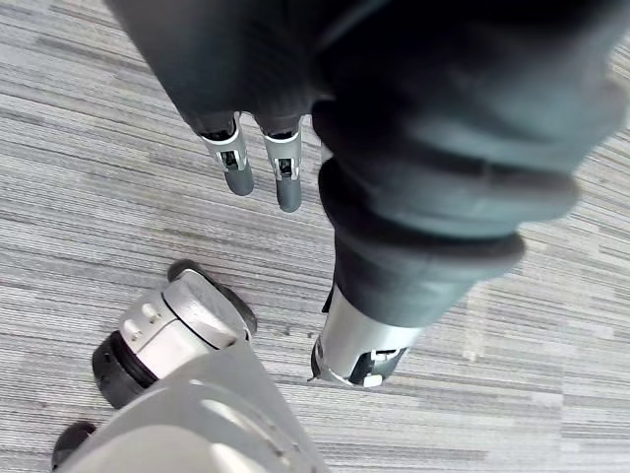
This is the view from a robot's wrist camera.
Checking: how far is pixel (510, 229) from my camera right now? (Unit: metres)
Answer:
0.077 metres
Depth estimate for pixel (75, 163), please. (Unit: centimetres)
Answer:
47.4 centimetres
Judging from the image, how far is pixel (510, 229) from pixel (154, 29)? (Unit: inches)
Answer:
4.1 inches
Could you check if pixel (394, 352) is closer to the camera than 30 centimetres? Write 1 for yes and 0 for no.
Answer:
1
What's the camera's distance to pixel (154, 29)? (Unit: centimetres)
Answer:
7.5 centimetres
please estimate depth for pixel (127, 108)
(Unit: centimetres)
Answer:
49.4 centimetres
